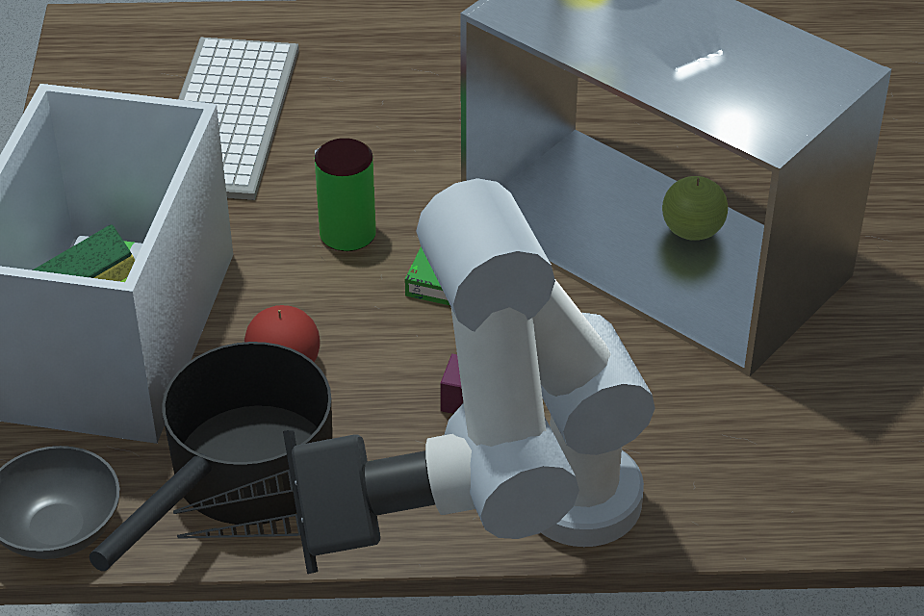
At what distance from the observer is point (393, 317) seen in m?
2.191

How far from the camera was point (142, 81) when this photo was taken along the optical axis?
2504mm

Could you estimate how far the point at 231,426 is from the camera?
2065 mm

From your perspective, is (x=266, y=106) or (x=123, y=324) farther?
(x=266, y=106)

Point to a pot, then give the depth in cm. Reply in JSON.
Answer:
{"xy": [231, 425], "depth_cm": 206.6}

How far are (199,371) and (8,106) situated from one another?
83.57 inches

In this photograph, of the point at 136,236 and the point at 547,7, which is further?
the point at 136,236

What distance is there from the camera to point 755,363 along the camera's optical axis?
211.7cm

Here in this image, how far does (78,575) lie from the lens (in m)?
1.927

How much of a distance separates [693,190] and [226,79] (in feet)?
2.083

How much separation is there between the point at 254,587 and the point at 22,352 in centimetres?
34.2

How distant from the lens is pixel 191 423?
205.0cm

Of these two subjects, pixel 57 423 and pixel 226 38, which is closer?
pixel 57 423

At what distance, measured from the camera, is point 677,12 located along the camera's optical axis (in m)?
2.110

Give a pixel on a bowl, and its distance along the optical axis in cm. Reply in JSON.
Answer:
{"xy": [56, 501], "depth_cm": 199.0}

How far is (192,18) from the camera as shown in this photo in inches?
102.47

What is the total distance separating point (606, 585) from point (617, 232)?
0.501 m

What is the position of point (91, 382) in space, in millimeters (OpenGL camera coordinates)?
(-380, -77, -2006)

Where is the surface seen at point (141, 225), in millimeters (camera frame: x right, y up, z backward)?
(-368, 95, -2246)
